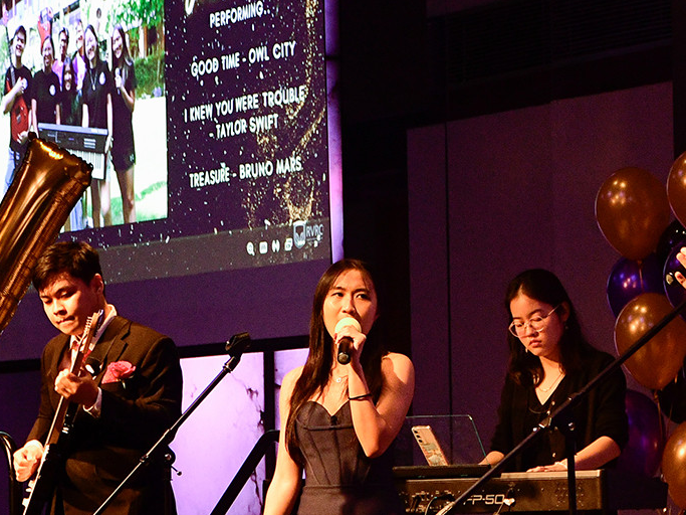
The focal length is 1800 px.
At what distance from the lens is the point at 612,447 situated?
17.7ft

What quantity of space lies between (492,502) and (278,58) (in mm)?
3898

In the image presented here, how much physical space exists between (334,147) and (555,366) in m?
3.16

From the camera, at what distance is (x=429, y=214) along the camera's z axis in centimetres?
810

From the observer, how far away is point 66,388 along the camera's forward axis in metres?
4.65

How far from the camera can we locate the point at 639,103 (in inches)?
286

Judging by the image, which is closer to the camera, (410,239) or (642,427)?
(642,427)

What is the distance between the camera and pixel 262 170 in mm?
8413

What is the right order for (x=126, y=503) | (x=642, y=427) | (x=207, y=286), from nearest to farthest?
(x=126, y=503) → (x=642, y=427) → (x=207, y=286)

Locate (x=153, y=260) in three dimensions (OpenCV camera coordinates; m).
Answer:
(-0.93, 0.02, 8.88)

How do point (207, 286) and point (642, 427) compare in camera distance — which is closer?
point (642, 427)

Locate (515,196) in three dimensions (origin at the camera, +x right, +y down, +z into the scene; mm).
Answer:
(744, -262, 7732)

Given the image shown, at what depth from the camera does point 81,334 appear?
5129 mm

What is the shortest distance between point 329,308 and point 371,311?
10 cm

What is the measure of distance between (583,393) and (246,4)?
557cm

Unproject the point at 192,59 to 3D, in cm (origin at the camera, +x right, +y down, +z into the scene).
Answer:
(-72, -94, 871)

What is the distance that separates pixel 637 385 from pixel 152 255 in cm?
293

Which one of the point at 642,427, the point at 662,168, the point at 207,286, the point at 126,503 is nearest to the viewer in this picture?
the point at 126,503

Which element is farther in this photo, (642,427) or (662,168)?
(662,168)

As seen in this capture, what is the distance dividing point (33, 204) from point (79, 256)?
3.15ft

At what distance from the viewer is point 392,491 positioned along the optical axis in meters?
4.39

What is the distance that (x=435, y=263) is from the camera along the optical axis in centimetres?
804

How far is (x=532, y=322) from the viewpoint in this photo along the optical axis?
18.2 ft
